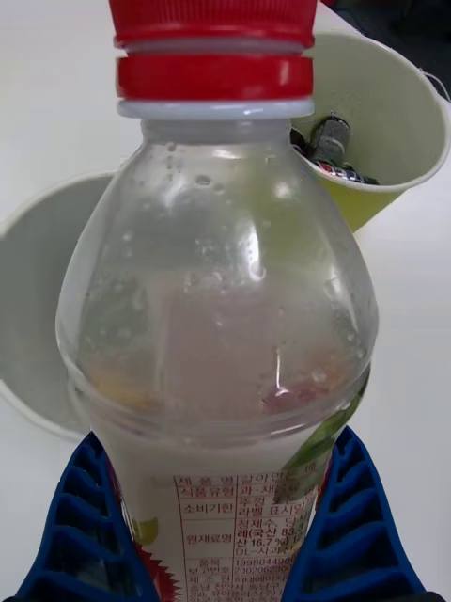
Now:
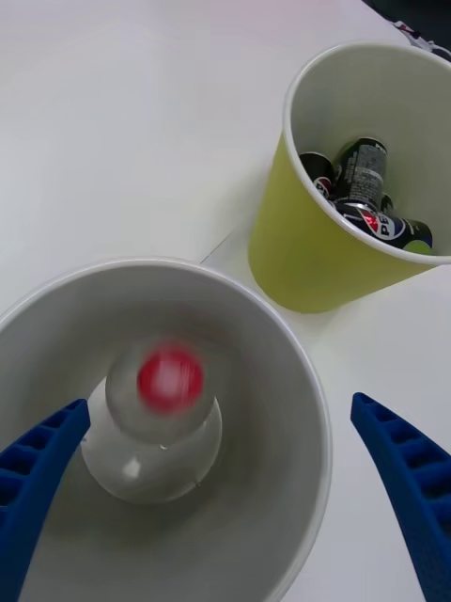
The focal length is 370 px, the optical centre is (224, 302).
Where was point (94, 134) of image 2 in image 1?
[104, 114]
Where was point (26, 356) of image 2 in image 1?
[44, 244]
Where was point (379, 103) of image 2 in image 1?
[340, 85]
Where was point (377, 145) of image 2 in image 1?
[340, 121]
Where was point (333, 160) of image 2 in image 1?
[305, 135]
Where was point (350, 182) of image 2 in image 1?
[315, 147]
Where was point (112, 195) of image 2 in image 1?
[117, 164]
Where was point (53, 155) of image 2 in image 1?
[68, 129]
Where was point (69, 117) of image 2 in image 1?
[83, 99]
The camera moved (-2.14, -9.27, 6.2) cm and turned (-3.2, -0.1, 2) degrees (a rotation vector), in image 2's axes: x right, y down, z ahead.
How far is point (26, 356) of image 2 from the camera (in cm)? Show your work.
In image 1: (44, 244)
Lens distortion: small
Without the rotation = (44, 244) rotated by (3.2, 0.1, -2) degrees = (41, 229)
Shift in y = 229 - 356 = -127 px
Pixels from centre = 229 - 302 = -73 px
Depth = (focal length * move down - pixels from centre * move ahead) / shift = (370 * (-9.27) - (-73) * 6.2) / (-127) = (-3429.9 - (-452.6)) / (-127) = -2977.3 / (-127) = 23.4 cm
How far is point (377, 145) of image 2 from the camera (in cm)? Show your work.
In image 1: (340, 121)
Lens distortion: small
Without the rotation = (340, 121) rotated by (3.2, 0.1, -2) degrees = (337, 90)
Shift in y = 90 - 145 = -55 px
Pixels from centre = 90 - 302 = -212 px
Depth = (focal length * move down - pixels from centre * move ahead) / shift = (370 * (-9.27) - (-212) * 6.2) / (-55) = (-3429.9 - (-1314.4)) / (-55) = -2115.5 / (-55) = 38.5 cm
